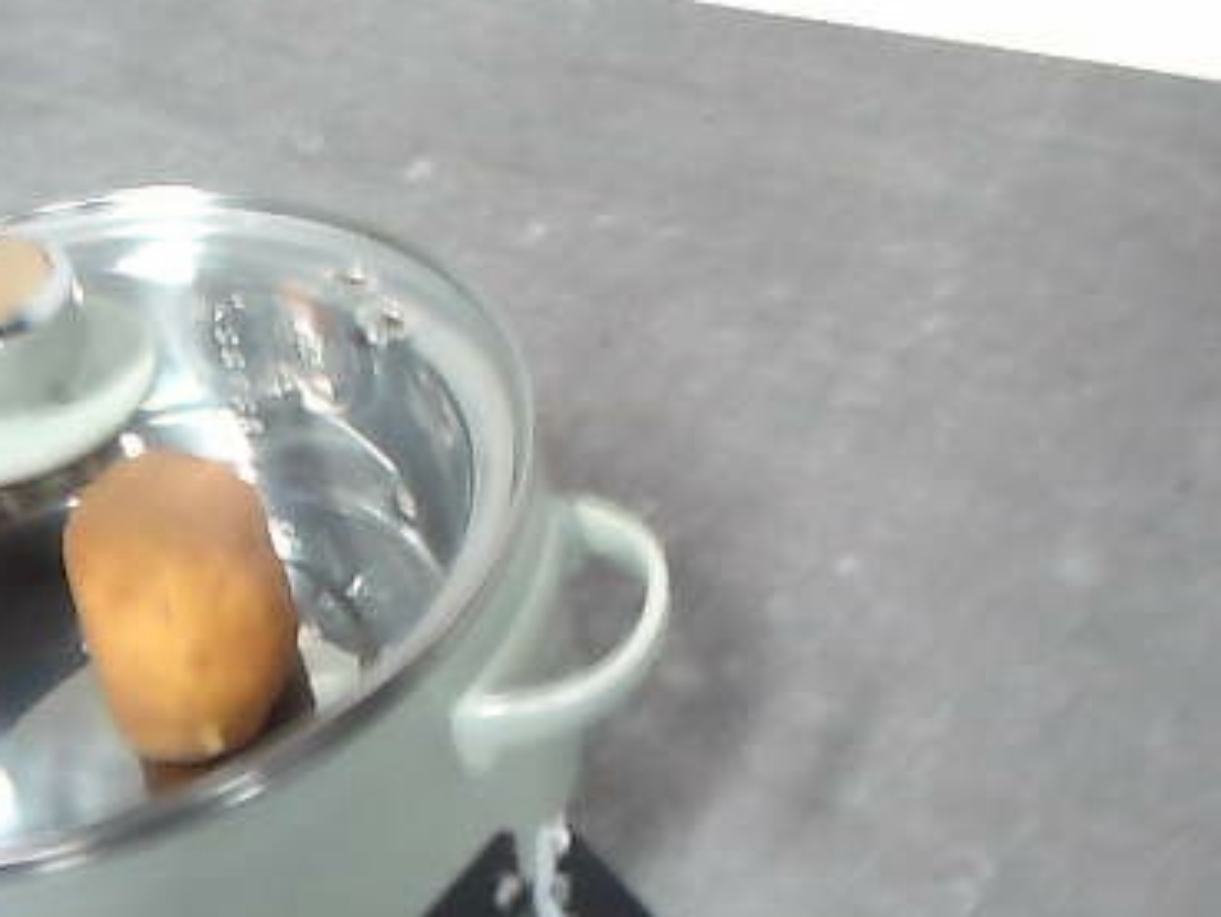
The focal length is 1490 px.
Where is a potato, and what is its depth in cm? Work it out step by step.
Position in the image: (173, 571)
Opposite edges: (83, 639), (283, 569)
Apparent size = √((283 − 83)² + (639 − 569)²) = 212 px
Actual size ≈ 5.4 cm
Distance = focal length × actual size ÷ apparent size = 1490 × 5.4 ÷ 212 = 38.0 cm
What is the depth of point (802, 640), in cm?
49.2
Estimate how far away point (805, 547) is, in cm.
52.1
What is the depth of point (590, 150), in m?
0.718
